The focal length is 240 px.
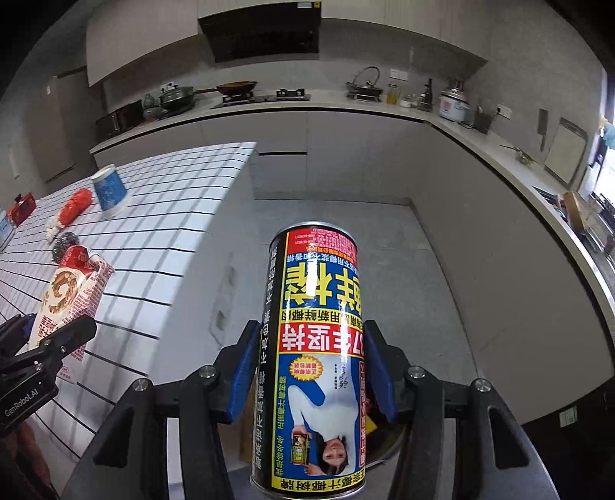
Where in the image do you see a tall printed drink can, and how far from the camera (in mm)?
[313,346], 88 mm

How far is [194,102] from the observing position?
5.091ft

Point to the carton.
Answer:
(67, 292)

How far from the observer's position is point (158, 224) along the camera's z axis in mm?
294

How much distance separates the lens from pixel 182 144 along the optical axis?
144.8cm

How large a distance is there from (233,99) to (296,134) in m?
0.628

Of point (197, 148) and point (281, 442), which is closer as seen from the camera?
point (281, 442)

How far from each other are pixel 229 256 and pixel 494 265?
1.074 meters

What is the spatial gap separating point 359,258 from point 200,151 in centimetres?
114.1

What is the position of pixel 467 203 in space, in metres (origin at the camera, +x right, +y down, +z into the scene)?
(0.841, -0.327, 1.021)

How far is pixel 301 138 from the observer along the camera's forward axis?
147.6 cm

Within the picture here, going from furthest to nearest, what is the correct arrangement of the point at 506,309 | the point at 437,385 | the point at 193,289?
1. the point at 506,309
2. the point at 193,289
3. the point at 437,385

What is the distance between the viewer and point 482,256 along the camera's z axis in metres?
0.928

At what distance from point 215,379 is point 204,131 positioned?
1819 millimetres

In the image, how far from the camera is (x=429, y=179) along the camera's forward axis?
55.92 inches

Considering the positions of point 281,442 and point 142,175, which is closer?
point 281,442

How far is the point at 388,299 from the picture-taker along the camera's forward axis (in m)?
1.241

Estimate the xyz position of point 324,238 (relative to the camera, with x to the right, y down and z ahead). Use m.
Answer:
(0.007, -0.013, 0.115)

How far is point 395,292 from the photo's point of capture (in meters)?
1.272
